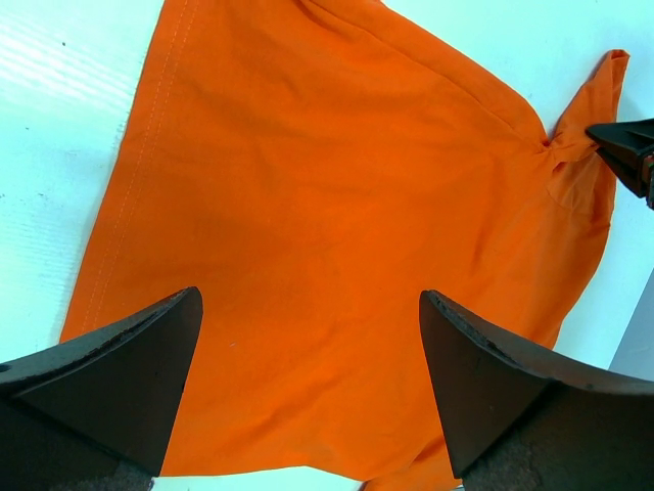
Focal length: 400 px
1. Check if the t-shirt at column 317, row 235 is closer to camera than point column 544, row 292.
yes
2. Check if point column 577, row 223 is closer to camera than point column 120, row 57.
no
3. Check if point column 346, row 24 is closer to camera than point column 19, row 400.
no
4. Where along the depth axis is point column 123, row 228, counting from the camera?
252 mm
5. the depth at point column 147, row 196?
253 mm
